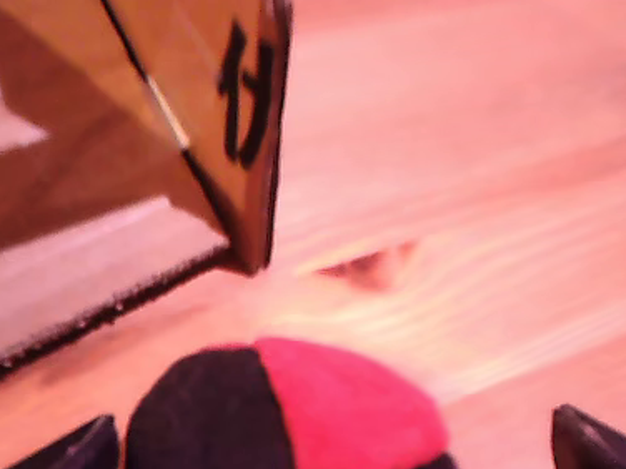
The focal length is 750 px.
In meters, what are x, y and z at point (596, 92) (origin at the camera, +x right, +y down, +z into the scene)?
(0.096, -0.048, 0.258)

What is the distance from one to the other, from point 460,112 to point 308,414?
152 millimetres

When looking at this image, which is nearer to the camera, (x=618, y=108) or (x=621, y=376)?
(x=621, y=376)

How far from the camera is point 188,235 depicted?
18.7 cm

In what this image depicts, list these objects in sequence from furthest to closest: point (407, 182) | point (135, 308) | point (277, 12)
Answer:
1. point (407, 182)
2. point (135, 308)
3. point (277, 12)

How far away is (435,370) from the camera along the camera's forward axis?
0.585ft

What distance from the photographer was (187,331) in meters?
0.18

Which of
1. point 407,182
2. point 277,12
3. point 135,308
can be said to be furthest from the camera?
point 407,182

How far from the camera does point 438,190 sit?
21.9cm

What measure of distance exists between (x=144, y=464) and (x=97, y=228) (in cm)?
7.3

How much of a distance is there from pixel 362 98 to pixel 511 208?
0.199 ft

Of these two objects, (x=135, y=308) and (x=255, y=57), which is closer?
(x=255, y=57)

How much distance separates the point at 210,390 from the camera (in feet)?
0.40

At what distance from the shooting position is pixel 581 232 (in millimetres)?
214

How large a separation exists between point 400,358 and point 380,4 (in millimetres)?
152

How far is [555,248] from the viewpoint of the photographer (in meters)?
0.21

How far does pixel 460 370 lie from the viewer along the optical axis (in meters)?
0.18

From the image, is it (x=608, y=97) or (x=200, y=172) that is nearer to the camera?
(x=200, y=172)

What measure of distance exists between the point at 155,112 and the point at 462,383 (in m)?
0.10

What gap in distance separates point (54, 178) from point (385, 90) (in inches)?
4.59

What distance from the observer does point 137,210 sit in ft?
0.59

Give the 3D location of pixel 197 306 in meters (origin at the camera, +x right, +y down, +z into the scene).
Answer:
(-0.028, 0.018, 0.183)

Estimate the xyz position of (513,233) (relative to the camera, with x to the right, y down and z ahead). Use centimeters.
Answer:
(5.6, 0.0, 21.1)
